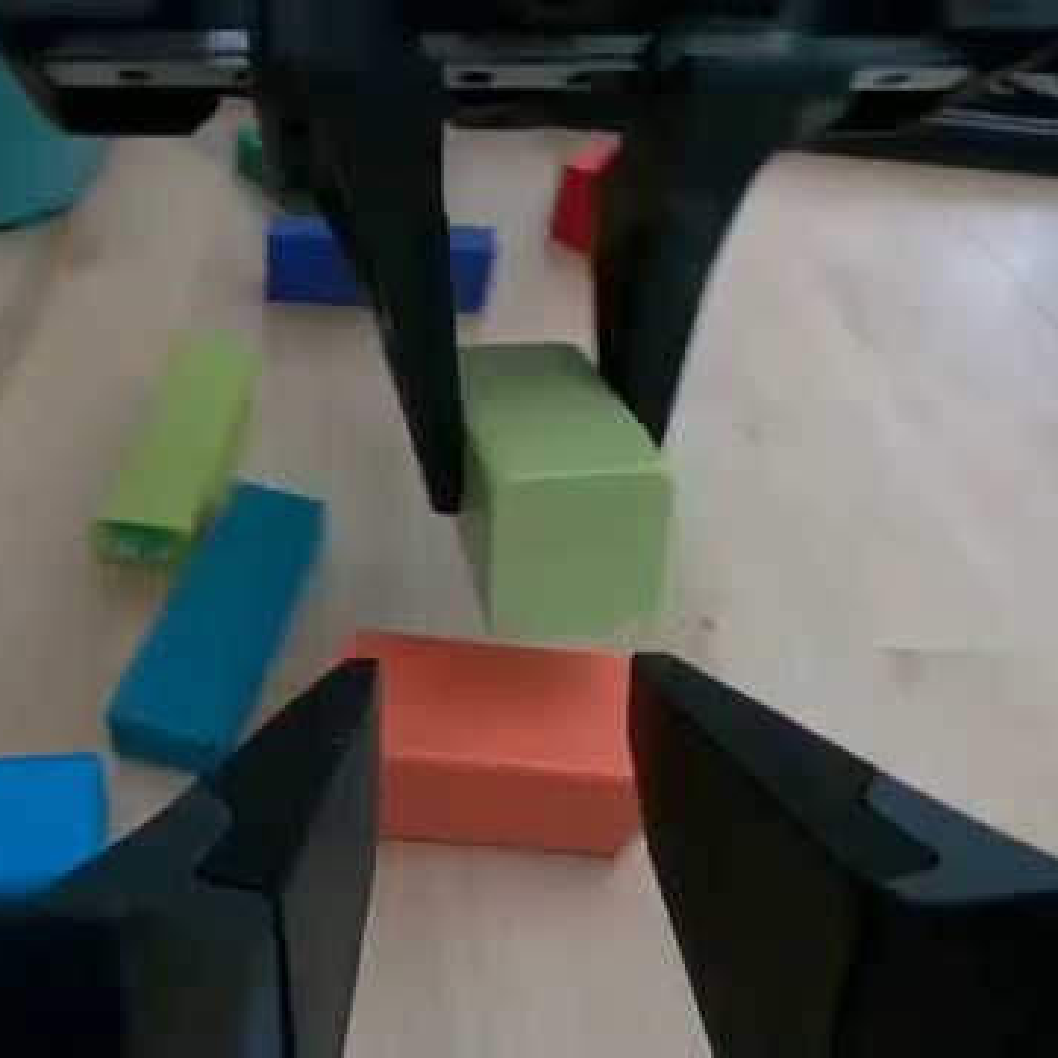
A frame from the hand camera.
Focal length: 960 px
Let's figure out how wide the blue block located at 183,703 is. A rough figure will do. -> 3 cm.
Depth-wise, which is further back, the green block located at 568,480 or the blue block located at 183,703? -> The blue block.
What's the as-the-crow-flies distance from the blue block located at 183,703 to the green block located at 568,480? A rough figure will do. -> 9 cm.
